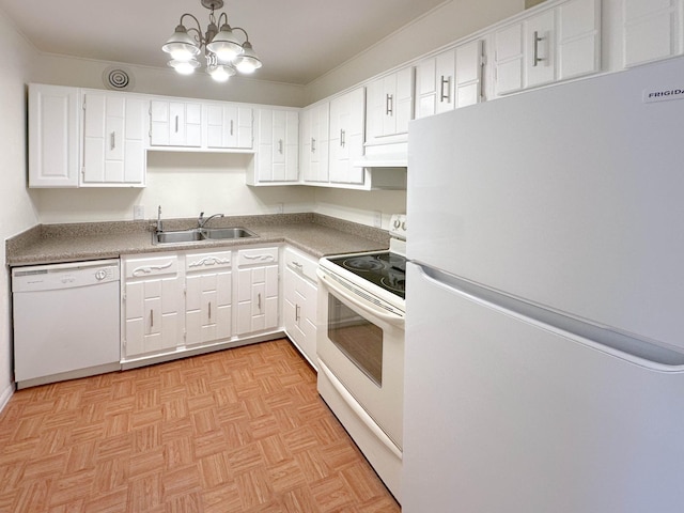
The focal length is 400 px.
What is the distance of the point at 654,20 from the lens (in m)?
1.11

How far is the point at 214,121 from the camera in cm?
338

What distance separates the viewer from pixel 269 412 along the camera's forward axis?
2.42 m

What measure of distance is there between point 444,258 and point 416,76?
1.37 m

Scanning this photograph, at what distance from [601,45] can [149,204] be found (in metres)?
3.40

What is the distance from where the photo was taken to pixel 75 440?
213 cm

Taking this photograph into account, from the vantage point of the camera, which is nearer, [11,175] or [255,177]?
[11,175]

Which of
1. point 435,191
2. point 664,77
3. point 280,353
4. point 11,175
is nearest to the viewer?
point 664,77

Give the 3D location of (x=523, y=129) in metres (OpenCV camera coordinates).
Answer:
(0.40, -0.28, 0.89)

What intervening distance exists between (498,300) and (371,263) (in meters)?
1.37

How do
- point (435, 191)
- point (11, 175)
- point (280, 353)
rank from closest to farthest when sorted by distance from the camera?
1. point (435, 191)
2. point (11, 175)
3. point (280, 353)

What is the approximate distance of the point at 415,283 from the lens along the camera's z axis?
129 centimetres

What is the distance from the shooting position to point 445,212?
1138mm

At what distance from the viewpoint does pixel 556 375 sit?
2.69 feet

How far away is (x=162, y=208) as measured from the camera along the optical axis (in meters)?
3.58

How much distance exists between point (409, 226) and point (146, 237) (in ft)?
8.64

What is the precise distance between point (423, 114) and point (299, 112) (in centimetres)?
193

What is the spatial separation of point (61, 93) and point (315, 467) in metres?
2.98

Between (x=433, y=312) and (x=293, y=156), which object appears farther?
(x=293, y=156)

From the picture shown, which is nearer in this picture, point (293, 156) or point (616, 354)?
point (616, 354)

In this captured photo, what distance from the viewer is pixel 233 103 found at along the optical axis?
343 cm

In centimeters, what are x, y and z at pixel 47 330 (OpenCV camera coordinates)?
(-193, 49, 262)

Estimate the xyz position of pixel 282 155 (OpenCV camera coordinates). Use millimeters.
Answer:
(-550, -937, 3707)
